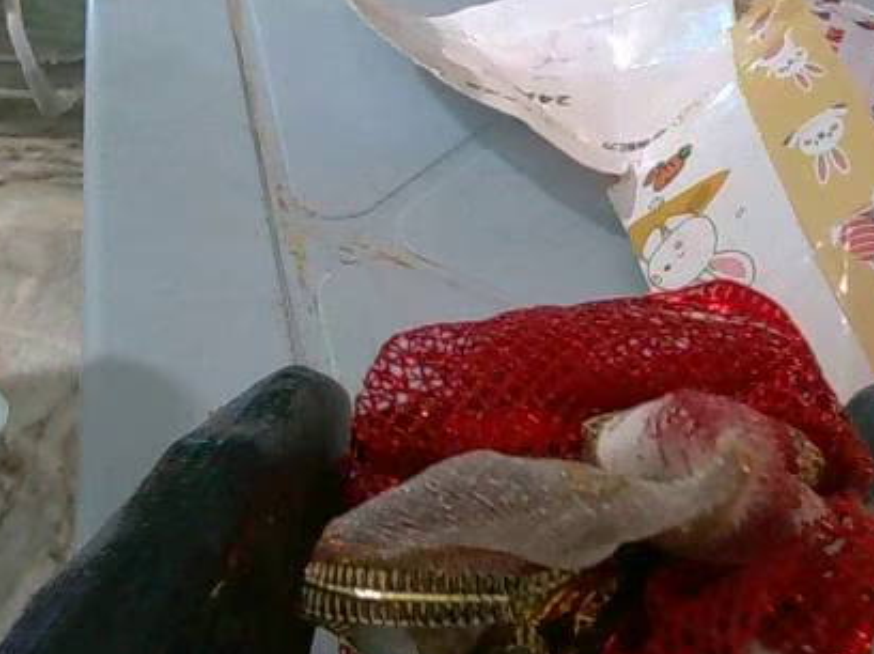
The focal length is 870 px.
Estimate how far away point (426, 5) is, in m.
0.213
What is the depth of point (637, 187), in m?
0.159
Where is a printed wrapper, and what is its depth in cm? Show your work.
Position in the image: (753, 163)
Edge pixels: (621, 223), (814, 17)
Size in pixels = √((814 − 621)² + (223 − 17)²) = 282 px
Real size ≈ 5.0 cm
Depth = focal length × real size / size in pixels = 870 × 5.0 / 282 = 15.4 cm
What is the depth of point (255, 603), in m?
0.070
